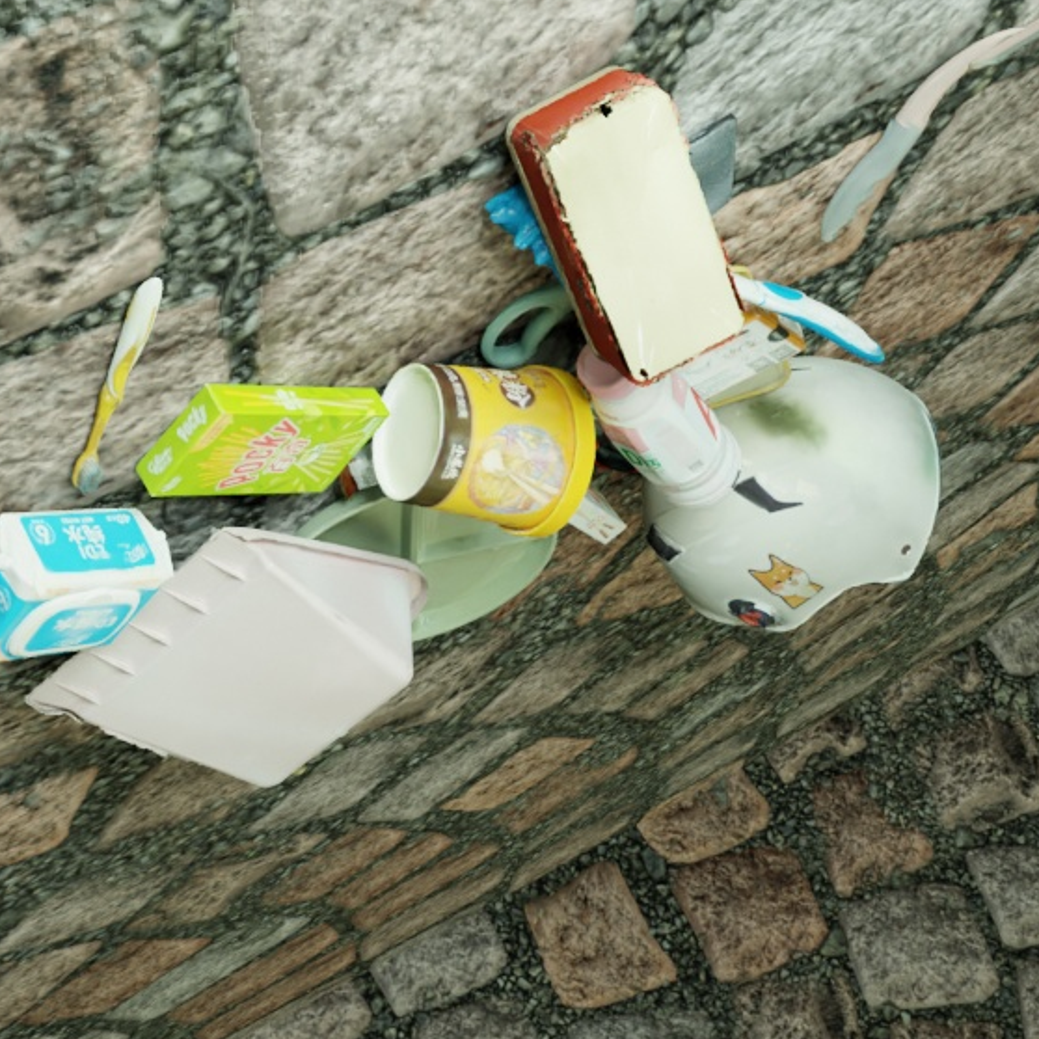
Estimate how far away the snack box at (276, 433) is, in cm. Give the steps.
Edge pixels: (156, 441), (373, 436)
Physical size ~ 14.0 cm
Size in pixels = sqrt((373 - 156)**2 + (441 - 436)**2) = 217 px
Focal length ~ 1710 px
Depth = focal length * physical size / size in pixels = 1710 * 14.0 / 217 = 110.3 cm
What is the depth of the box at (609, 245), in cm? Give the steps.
Edge pixels: (573, 89), (688, 362)
Physical size ~ 16.9 cm
Size in pixels = sqrt((688 - 573)**2 + (362 - 89)**2) = 296 px
Depth = focal length * physical size / size in pixels = 1710 * 16.9 / 296 = 97.6 cm
